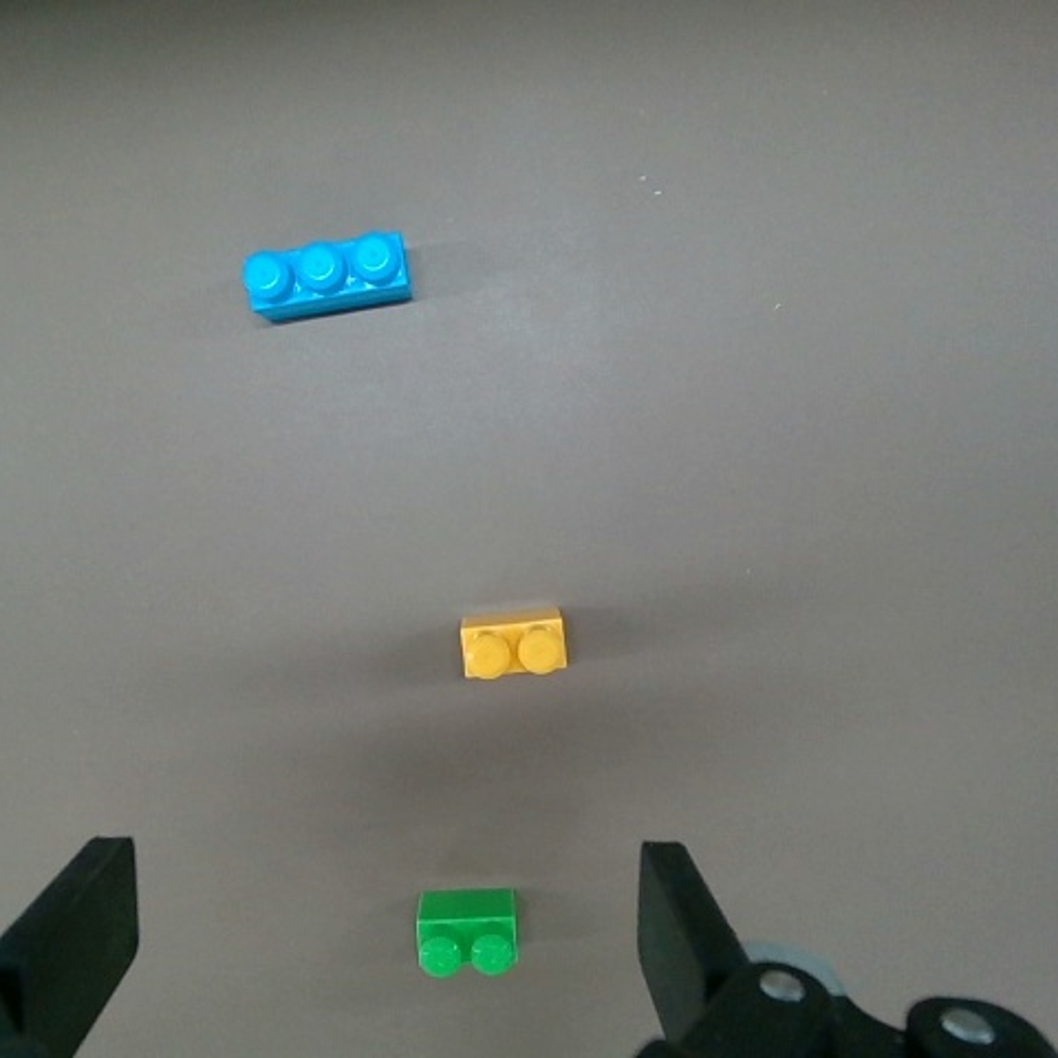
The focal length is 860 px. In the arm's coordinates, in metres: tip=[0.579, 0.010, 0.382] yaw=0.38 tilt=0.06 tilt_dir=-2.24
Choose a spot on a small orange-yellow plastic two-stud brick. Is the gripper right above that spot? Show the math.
Small orange-yellow plastic two-stud brick: pixel (523, 640)
Spot straight below the gripper: (461, 563)
Gap right in the picture: about 0.037 m
Gap up in the picture: about -0.040 m
Picture right, in the arm's axes = (cos(yaw), sin(yaw)) = (cos(0.38), sin(0.38)) = (0.929, 0.371)
Picture up, in the arm's axes = (-sin(yaw), cos(yaw)) = (-0.371, 0.929)
Move = gap right * picture right + gap up * picture up = 0.037 * (0.929, 0.371) + (-0.040) * (-0.371, 0.929) = (0.049, -0.023) m
Goal = tip + move = (0.579, 0.010) + (0.049, -0.023) = (0.628, -0.013) m
Distance to move = sqrt(0.049^2 + (-0.023)^2) = 0.054 m
Lined up (within 0.02 m)? 0.054 >= 0.02, so no
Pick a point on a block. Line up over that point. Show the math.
Block: pixel (358, 274)
Spot straight below the gripper: (461, 563)
Gap right in the picture: about -0.057 m
Gap up in the picture: about 0.177 m
Picture right, in the arm's axes = (cos(yaw), sin(yaw)) = (cos(0.38), sin(0.38)) = (0.929, 0.371)
Picture up, in the arm's axes = (-sin(yaw), cos(yaw)) = (-0.371, 0.929)
Move = gap right * picture right + gap up * picture up = -0.057 * (0.929, 0.371) + 0.177 * (-0.371, 0.929) = (-0.119, 0.143) m
Goal = tip + move = (0.579, 0.010) + (-0.119, 0.143) = (0.460, 0.153) m
Distance to move = sqrt((-0.119)^2 + 0.143^2) = 0.186 m
Already lined up (within 0.02 m)? 0.186 >= 0.02, so no
